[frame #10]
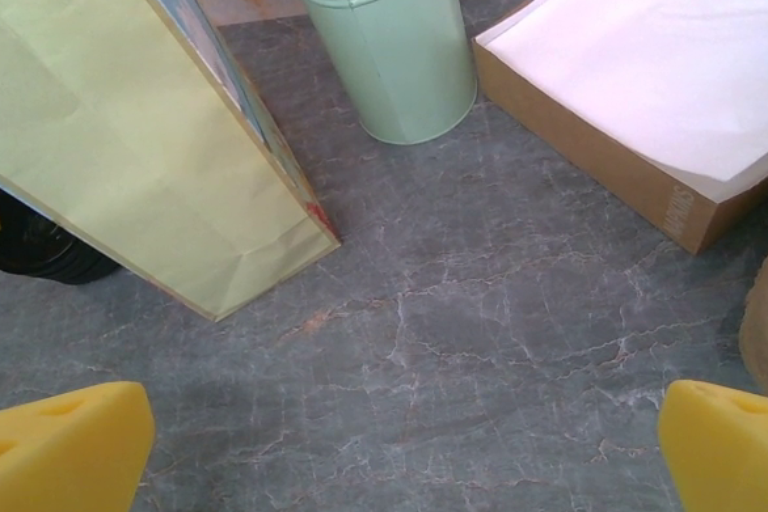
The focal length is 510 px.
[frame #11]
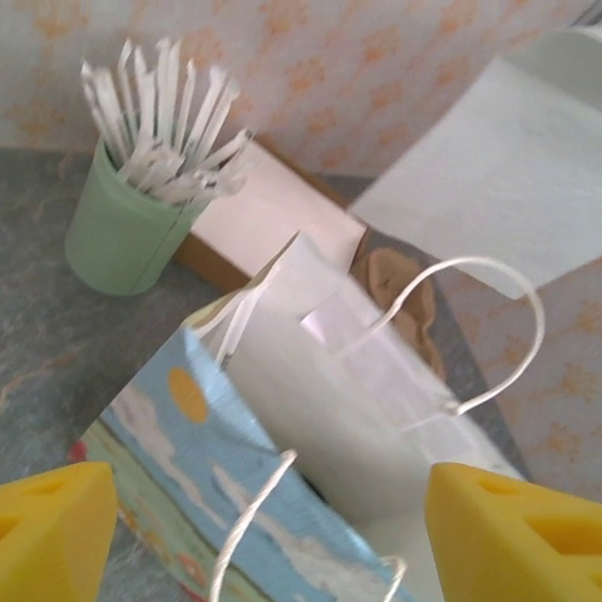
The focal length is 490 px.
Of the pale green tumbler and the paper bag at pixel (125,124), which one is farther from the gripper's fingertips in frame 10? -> the pale green tumbler
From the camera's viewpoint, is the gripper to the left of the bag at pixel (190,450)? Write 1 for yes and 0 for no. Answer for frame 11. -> 0
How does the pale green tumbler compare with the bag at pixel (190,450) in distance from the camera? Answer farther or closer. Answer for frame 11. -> farther
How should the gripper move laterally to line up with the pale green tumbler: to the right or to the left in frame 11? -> left
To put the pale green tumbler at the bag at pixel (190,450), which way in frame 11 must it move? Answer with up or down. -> down
